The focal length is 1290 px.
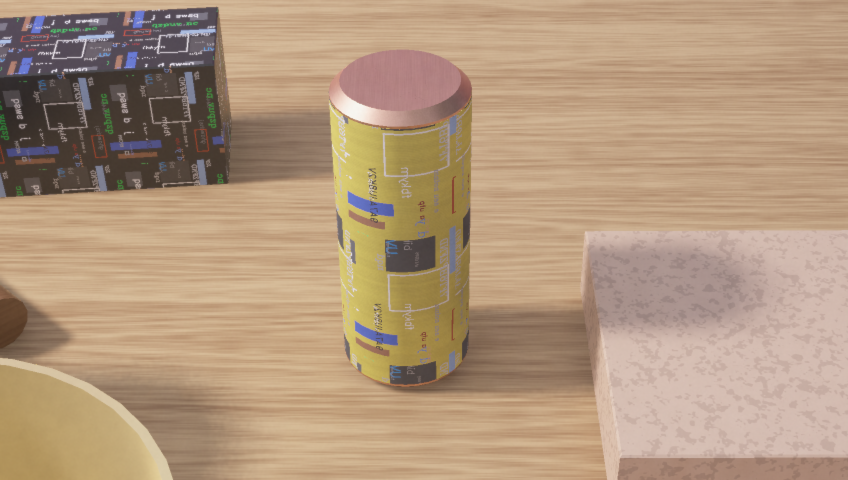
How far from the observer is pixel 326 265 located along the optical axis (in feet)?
1.98

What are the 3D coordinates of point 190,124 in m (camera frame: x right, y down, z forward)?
(-0.115, -0.057, 0.635)

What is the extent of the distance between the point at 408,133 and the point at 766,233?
19.1 cm

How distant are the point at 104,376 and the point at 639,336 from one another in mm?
224

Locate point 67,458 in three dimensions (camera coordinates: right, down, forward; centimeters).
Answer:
(-11.8, 7.3, 42.9)

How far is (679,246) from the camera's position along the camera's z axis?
0.56m

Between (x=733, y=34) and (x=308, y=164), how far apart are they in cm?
28.3

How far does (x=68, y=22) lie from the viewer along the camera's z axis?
2.140 ft

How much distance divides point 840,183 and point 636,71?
14.5 cm

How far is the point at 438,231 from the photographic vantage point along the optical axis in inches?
19.28

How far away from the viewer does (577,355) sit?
0.55 metres

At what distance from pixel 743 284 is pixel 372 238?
0.16 metres

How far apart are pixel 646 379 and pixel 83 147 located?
30.8 cm

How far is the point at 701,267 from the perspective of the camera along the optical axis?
0.55m

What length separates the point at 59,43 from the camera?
24.98 inches

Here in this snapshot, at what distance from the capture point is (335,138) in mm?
479

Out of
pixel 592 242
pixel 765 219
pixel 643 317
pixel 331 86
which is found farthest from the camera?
pixel 765 219

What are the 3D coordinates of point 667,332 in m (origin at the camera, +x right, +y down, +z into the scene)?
(0.097, 0.037, 0.513)

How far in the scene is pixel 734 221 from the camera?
0.63 metres

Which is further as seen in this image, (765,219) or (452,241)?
(765,219)

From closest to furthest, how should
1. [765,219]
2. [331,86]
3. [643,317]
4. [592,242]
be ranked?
[331,86] → [643,317] → [592,242] → [765,219]
